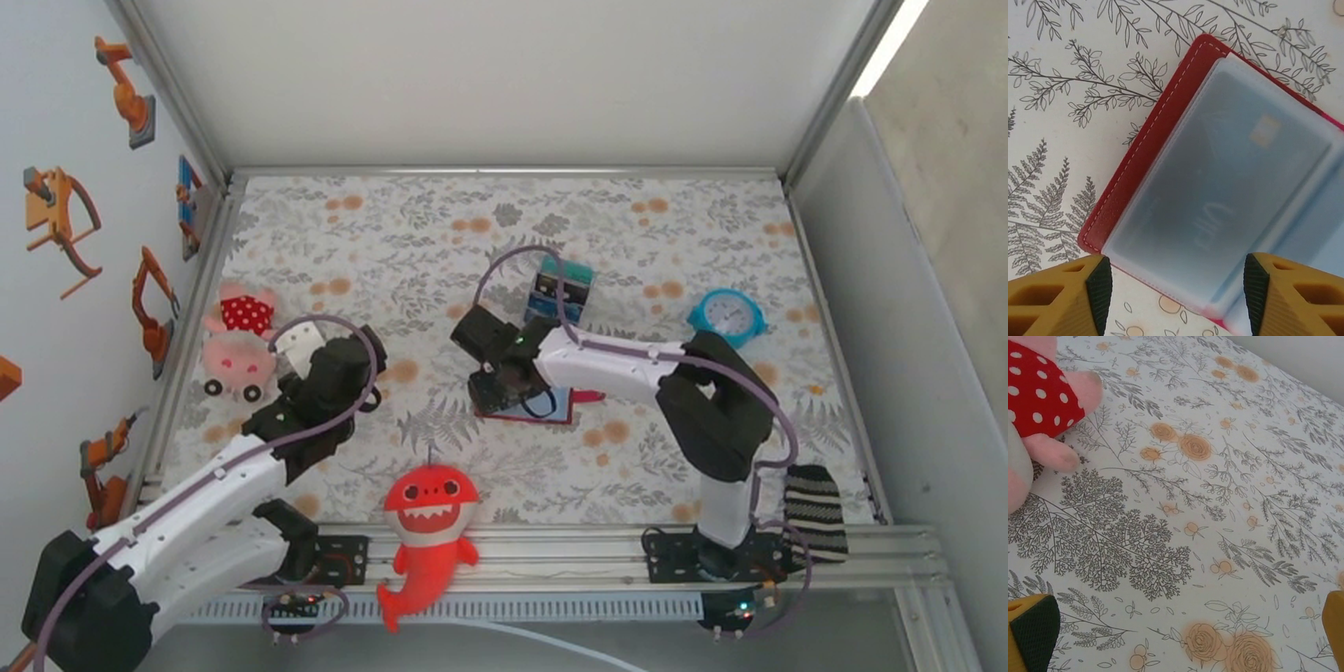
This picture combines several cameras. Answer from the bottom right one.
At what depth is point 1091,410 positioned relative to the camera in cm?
27.2

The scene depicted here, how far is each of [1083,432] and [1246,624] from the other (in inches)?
9.56

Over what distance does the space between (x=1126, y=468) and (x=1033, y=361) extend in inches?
4.65

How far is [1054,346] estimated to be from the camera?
0.252 metres

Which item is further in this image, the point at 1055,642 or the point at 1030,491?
the point at 1030,491

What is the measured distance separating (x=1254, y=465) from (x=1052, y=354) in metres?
0.240

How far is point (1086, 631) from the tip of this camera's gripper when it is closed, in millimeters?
138

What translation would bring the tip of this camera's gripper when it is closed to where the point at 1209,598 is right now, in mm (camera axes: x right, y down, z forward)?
(24, 46, 141)

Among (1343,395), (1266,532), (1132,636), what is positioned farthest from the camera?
(1343,395)

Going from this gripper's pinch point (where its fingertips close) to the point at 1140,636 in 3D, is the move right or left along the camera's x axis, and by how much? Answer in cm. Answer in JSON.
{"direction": "left", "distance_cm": 3.1}

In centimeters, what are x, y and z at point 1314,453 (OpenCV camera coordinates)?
(19.3, -7.1, 37.7)

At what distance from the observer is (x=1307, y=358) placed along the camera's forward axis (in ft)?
1.628

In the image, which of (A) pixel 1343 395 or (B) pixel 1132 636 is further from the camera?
(A) pixel 1343 395

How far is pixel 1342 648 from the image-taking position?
0.269 ft

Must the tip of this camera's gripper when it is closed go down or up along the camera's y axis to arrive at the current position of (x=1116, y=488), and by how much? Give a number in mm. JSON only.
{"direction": "up", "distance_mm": 49}

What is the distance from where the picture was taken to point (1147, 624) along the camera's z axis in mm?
212

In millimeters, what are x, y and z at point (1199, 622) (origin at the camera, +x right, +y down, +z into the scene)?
(19, 96, 222)

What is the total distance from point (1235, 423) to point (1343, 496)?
168 millimetres

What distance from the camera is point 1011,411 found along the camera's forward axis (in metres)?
0.206

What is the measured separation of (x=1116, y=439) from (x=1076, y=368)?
0.390 feet

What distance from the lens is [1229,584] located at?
0.246 m

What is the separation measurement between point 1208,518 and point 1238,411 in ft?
0.600

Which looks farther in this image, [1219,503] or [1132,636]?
[1219,503]

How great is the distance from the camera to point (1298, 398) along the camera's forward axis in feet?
1.442

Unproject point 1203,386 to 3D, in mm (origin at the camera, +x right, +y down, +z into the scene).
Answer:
(39, -166, 385)

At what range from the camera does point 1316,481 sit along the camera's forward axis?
348 mm

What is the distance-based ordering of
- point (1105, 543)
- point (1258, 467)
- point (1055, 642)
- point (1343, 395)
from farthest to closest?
point (1343, 395)
point (1258, 467)
point (1105, 543)
point (1055, 642)
